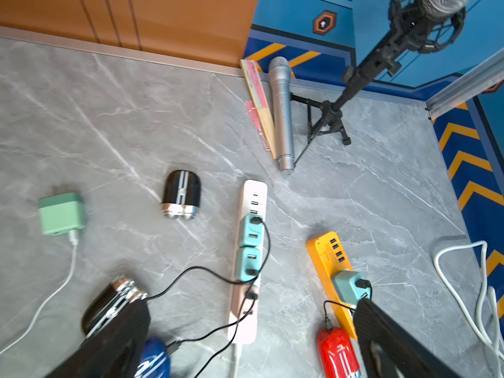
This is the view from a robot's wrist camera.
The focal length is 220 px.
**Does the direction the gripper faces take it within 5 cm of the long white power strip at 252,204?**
No.

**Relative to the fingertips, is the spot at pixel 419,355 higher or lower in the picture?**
Lower.

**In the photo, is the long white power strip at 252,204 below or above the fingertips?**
Above.

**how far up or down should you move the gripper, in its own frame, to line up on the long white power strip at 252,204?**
Down: 9.3 cm.

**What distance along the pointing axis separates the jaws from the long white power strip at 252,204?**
Approximately 24.3 cm.

